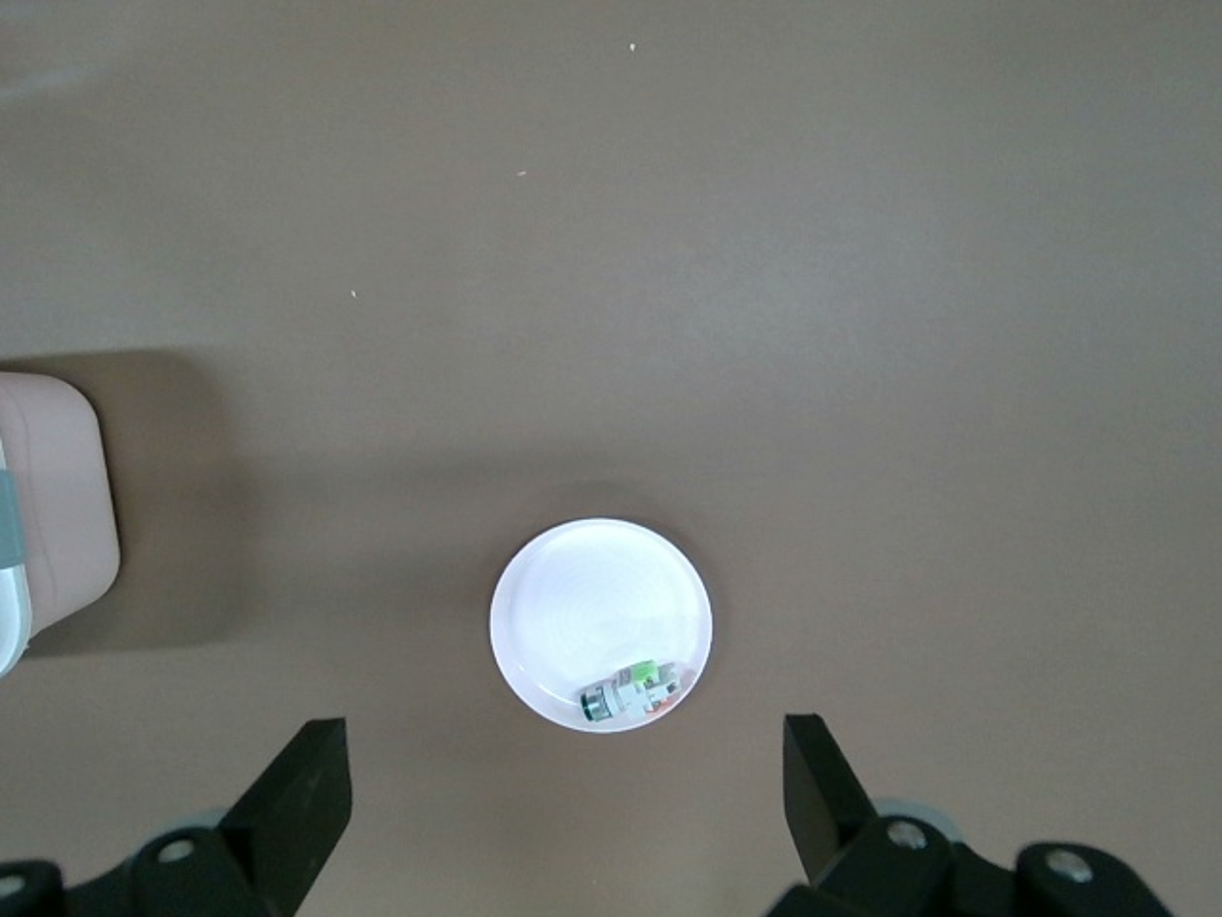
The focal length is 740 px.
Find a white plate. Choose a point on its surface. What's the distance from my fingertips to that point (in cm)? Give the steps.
Where the fingertips would meet: pixel (566, 730), depth ~ 16.4 cm
White plate: pixel (554, 595), depth ~ 61.6 cm
Ahead = object depth - fingertip depth = 61.6 - 16.4 = 45.2 cm
Right of the fingertips ~ -4.0 cm
Down from the fingertips ~ 5.1 cm
Distance = sqrt(ahead**2 + right**2 + down**2) = sqrt(45.2**2 + (-4.0)**2 + 5.1**2) = 45.7 cm
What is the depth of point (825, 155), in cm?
57.1
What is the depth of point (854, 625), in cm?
61.9
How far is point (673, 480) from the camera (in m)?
0.609
